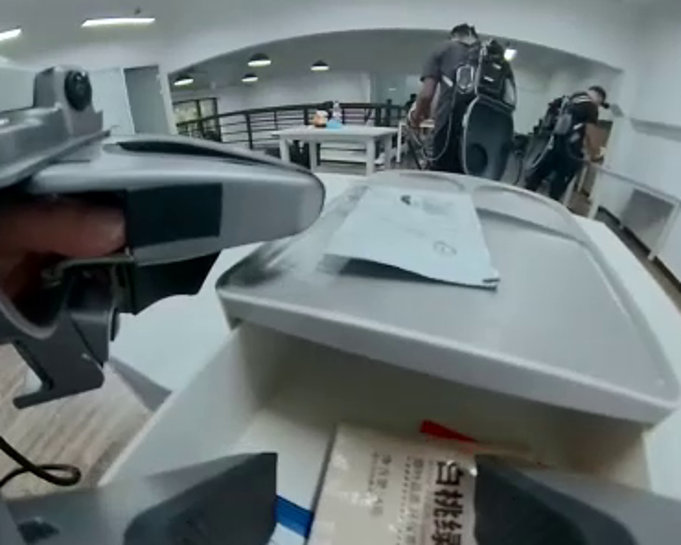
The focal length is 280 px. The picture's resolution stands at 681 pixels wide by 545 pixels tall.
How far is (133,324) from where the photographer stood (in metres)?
0.224

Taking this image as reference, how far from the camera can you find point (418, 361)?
7.8 centimetres

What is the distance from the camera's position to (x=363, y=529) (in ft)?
0.248

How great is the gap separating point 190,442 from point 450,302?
0.117 m

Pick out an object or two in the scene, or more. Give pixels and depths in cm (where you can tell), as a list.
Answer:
- white printed packet [416,236]: 13.3 cm
- white box [335,383]

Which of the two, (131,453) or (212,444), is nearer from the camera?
(131,453)

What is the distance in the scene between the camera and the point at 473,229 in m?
0.139

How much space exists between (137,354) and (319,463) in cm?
17.9

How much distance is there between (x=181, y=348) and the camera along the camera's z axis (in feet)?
0.652

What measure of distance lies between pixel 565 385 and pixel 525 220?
0.146 m

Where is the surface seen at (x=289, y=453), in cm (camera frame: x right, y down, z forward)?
(-2.5, 8.2, 11.1)

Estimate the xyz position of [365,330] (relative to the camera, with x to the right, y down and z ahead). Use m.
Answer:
(0.008, 0.018, 0.083)

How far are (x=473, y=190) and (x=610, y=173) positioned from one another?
10.053ft

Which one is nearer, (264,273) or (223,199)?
(223,199)

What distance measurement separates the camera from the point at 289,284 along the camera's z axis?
0.363ft

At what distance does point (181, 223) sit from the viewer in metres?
0.087

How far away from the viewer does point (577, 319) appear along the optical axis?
0.286 feet

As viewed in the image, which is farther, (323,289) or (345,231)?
(345,231)
